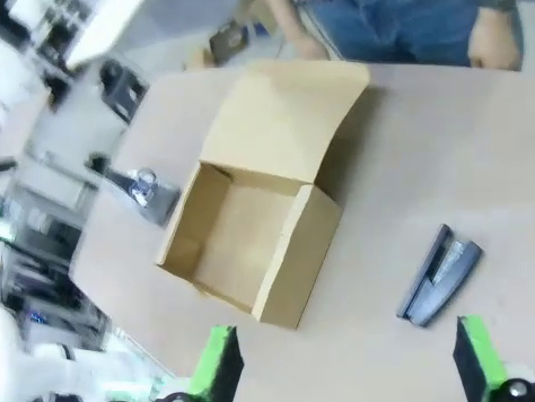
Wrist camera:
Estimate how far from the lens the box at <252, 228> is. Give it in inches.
~25.1 in

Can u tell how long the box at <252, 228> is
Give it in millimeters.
~394 mm

